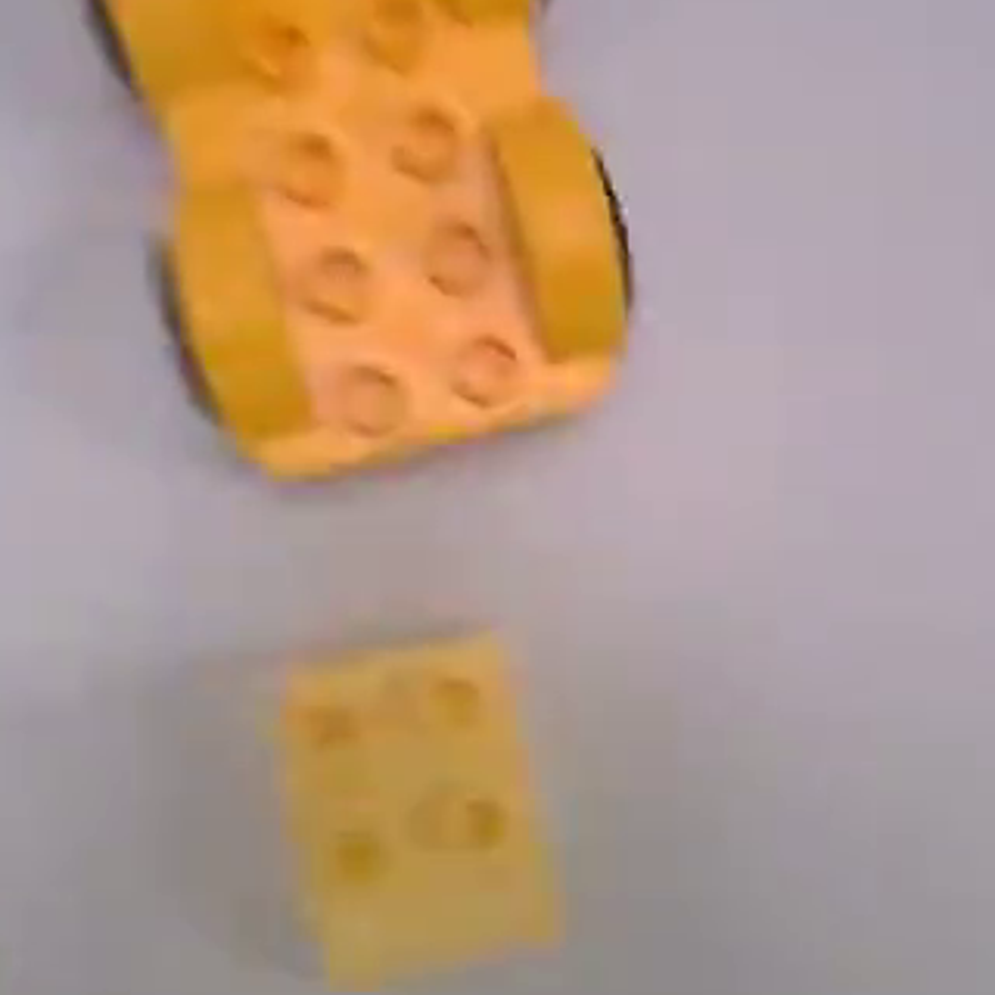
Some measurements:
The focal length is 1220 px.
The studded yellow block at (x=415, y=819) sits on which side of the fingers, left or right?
left

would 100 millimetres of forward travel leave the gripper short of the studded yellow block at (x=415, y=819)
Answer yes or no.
no

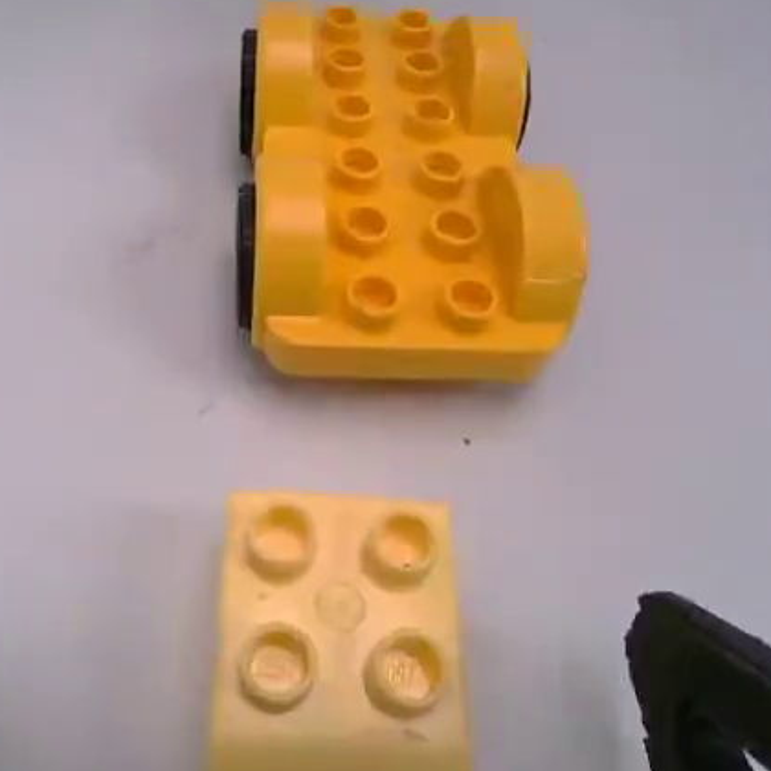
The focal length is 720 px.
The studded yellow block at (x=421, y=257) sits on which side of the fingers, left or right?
right

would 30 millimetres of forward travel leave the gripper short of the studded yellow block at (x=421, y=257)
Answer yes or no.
yes

